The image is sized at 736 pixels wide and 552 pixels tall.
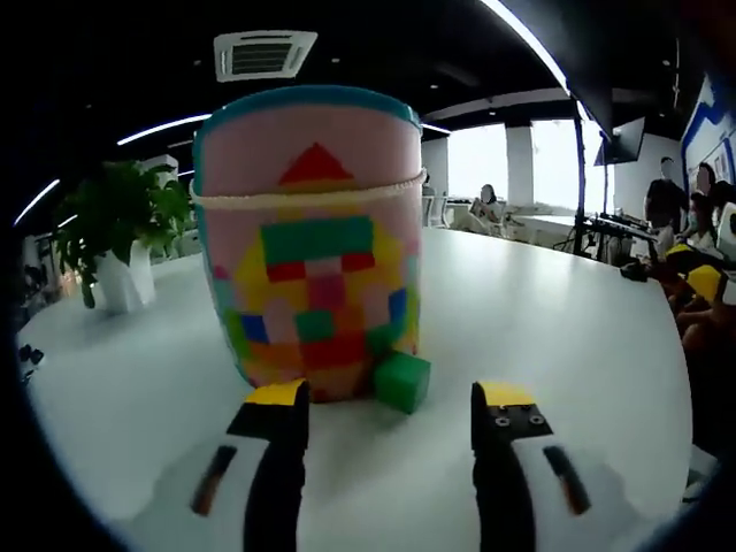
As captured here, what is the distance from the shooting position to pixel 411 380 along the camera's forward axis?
0.459ft

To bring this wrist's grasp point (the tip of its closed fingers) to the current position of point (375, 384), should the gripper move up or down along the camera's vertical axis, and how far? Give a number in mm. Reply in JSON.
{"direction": "down", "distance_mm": 21}

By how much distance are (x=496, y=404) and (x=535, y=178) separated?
16.487ft

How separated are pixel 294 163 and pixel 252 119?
38 millimetres

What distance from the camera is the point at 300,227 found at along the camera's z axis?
114 mm

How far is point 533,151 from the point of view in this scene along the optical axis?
3.530 meters

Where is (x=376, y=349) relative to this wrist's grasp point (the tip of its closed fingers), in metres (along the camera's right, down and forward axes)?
(-0.003, -0.004, 0.034)

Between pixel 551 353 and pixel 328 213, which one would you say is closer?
pixel 328 213

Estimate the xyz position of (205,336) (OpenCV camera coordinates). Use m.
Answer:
(-0.220, 0.070, 0.230)

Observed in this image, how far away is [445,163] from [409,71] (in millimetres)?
2826

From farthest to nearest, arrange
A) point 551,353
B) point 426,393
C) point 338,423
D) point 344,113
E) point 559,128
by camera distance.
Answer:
1. point 559,128
2. point 551,353
3. point 426,393
4. point 338,423
5. point 344,113

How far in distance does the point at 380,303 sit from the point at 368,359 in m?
0.040

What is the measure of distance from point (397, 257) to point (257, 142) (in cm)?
10.7

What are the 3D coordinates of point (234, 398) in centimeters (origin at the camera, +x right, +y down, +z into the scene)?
(-12.1, 9.6, 14.9)

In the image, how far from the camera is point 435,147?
17.093 feet

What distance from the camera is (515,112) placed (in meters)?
3.423

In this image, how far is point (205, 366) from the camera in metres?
0.180

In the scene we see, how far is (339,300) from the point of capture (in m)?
0.135

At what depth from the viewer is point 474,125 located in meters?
4.295

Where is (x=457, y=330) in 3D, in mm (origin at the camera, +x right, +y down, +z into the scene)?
(77, 54, 246)

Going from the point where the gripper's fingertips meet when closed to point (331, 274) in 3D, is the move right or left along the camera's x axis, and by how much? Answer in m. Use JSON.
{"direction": "left", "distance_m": 0.026}

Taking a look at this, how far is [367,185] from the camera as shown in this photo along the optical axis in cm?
12.3

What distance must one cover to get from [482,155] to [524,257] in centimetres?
501.3

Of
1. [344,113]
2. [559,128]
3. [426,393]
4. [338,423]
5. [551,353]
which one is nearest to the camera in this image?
[344,113]

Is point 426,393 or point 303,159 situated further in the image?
point 426,393

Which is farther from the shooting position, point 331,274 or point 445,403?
point 445,403

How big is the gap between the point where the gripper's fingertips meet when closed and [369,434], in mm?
49
